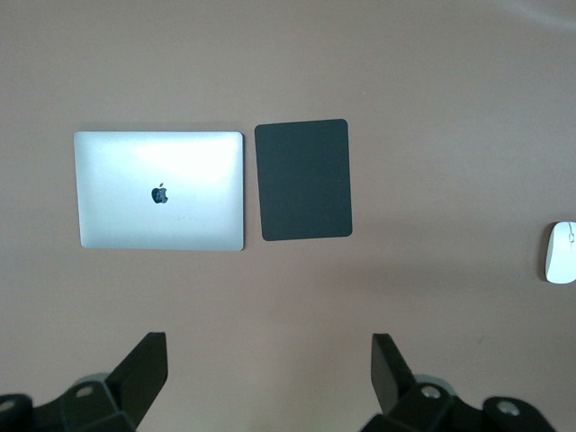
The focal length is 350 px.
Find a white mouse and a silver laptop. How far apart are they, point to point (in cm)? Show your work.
White mouse: pixel (561, 258), depth ~ 61.6 cm
Silver laptop: pixel (157, 189), depth ~ 62.7 cm
Difference in the image plane ~ 73.3 cm
Depth difference = 62.7 - 61.6 = 1.1 cm
Distance = sqrt(difference in the image plane**2 + depth difference**2) = sqrt(73.3**2 + 1.1**2) = 73.3 cm
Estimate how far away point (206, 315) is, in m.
0.662
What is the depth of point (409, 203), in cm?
62.7
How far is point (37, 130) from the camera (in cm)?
62.6
